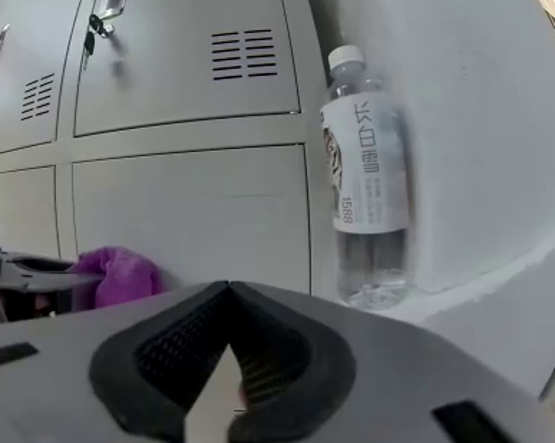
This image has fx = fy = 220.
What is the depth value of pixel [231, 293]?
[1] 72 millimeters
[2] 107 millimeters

2

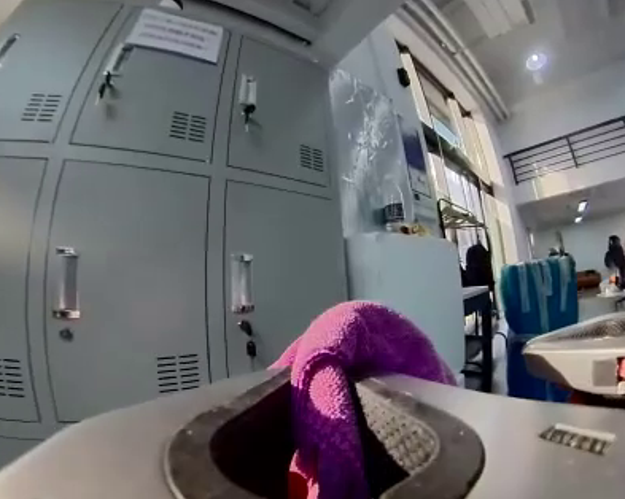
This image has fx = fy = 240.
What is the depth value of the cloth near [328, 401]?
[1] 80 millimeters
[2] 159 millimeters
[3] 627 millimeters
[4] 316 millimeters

1

